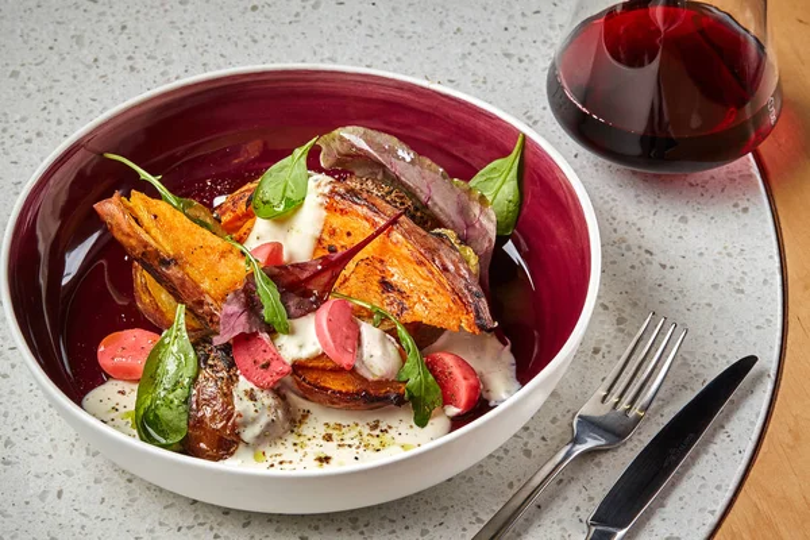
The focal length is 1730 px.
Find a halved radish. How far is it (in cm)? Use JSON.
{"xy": [338, 332], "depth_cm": 58.7}
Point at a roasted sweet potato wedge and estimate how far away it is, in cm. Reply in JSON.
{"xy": [388, 261], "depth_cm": 61.6}
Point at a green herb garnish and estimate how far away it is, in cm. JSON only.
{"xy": [166, 386], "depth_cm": 58.7}
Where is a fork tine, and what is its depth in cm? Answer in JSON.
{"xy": [637, 365], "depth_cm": 66.4}
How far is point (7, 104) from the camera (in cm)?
78.2
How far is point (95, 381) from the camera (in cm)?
63.0
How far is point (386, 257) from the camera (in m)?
0.616
